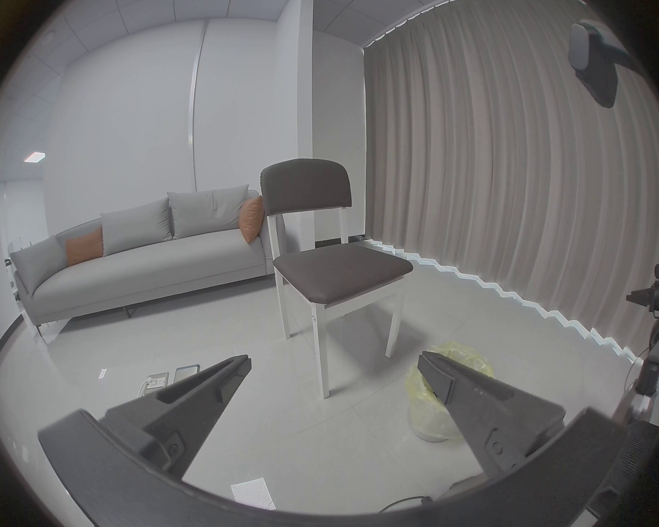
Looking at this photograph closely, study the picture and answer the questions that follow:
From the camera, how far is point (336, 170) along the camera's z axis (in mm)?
737

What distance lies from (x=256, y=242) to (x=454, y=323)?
1326mm

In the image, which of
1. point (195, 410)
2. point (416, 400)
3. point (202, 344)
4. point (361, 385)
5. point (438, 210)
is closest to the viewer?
point (195, 410)

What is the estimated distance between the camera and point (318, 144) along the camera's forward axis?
6.252 feet

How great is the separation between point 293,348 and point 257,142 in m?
1.89

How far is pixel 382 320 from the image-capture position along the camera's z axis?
3.223 ft

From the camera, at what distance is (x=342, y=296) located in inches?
17.24

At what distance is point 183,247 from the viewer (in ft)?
3.34

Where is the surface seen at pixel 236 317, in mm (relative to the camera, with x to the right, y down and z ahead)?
(-562, 324, 1019)

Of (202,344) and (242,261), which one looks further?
(242,261)

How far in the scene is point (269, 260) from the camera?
124.7cm

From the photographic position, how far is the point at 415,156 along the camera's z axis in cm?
162.8

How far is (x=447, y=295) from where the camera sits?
1188mm

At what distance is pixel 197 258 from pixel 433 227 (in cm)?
201.6

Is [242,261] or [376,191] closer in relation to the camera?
[242,261]

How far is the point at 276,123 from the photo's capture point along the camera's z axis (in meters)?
1.33

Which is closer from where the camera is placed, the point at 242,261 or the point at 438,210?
the point at 242,261

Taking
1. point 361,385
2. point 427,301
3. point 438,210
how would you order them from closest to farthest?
point 361,385
point 427,301
point 438,210

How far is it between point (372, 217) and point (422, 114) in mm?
1386

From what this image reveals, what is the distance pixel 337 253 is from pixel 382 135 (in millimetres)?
2068

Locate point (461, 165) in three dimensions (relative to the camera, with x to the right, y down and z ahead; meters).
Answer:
(1.155, -0.862, 1.279)

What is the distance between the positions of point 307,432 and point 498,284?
1701mm

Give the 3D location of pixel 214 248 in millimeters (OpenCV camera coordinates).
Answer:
(-736, -101, 1063)
